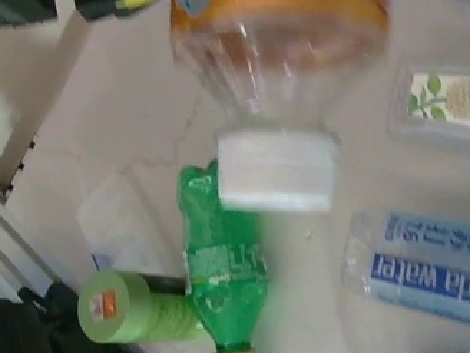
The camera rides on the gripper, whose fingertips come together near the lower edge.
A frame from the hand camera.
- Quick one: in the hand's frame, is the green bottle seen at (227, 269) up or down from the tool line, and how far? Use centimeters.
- down: 18.5 centimeters
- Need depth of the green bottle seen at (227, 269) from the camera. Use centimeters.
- roughly 40.2 centimeters
